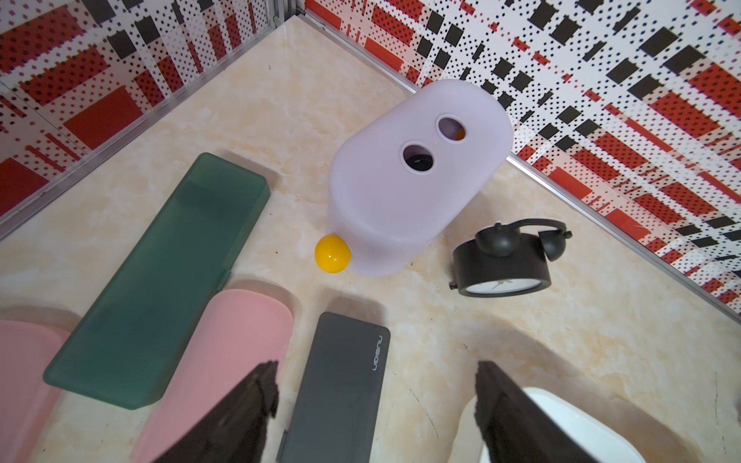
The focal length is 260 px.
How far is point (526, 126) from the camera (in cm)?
39.9
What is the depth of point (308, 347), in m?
0.245
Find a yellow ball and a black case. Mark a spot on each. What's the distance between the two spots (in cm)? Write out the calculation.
Yellow ball: at (333, 254), depth ≈ 21.1 cm
Black case: at (328, 435), depth ≈ 20.6 cm
Offset across the image ≈ 13.4 cm
Depth offset = 21.1 - 20.6 = 0.5 cm
Straight-line distance = √(offset across the image² + depth offset²) = √(13.4² + 0.5²) = 13.4 cm
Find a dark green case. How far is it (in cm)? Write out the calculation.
Pixel: (117, 359)
Edges: (126, 259), (201, 313)
Size in pixels = √((201 - 126)² + (313 - 259)²) = 92 px
Physical size ≈ 7.2 cm
Depth = focal length × physical size / size in pixels = 260 × 7.2 / 92 = 20.3 cm
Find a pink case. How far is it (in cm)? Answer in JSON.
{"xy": [245, 325], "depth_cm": 23.7}
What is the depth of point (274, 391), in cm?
10.0
